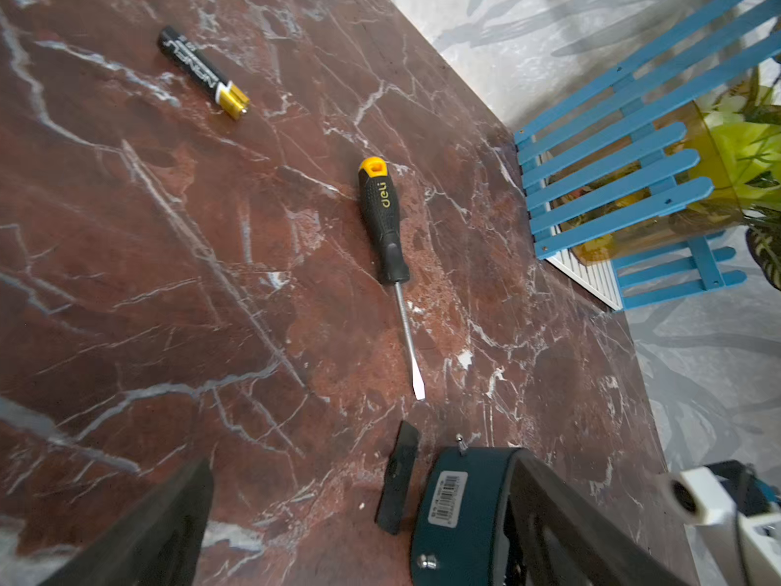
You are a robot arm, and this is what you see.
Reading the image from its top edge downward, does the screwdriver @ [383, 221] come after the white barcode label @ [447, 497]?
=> no
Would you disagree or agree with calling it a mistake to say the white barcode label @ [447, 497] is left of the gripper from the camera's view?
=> agree
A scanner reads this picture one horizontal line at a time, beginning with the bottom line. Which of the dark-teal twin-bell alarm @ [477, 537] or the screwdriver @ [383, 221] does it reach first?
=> the dark-teal twin-bell alarm
